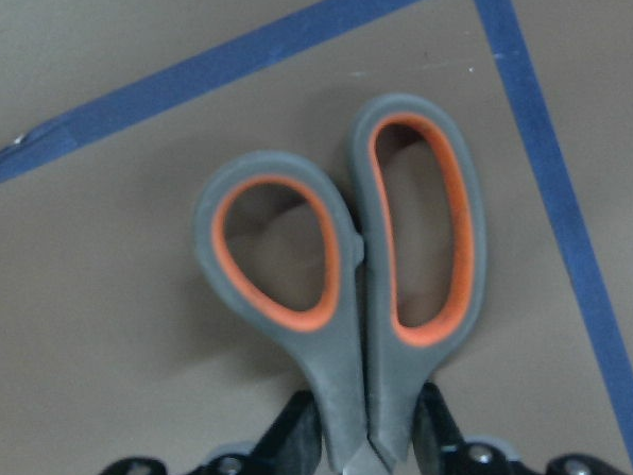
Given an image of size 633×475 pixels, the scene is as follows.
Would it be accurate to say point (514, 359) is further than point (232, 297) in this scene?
Yes

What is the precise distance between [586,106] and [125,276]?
14.2 cm

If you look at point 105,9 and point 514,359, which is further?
point 514,359

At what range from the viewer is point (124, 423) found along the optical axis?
146 mm

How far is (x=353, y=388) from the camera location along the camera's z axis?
132 millimetres

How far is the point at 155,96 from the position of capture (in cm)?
13.4

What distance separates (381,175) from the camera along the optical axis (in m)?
0.14

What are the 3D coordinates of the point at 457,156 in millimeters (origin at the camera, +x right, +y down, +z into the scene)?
(38, -22, 134)

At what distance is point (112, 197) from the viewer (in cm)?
13.7

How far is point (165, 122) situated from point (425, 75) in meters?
0.07

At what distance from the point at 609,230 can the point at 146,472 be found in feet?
0.47

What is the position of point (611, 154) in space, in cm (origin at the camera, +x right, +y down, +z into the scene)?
(8.8, -2.5, 14.5)

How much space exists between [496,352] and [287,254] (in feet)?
0.24

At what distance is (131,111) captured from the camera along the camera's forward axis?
0.439 ft

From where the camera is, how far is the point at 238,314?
0.13 metres

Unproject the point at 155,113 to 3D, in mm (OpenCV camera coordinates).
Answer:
(-44, -34, 134)

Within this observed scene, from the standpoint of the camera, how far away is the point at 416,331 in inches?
5.39

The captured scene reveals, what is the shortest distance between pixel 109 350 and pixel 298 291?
0.06 metres

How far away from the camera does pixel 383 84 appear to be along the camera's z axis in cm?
13.8

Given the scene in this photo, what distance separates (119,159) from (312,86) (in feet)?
0.19
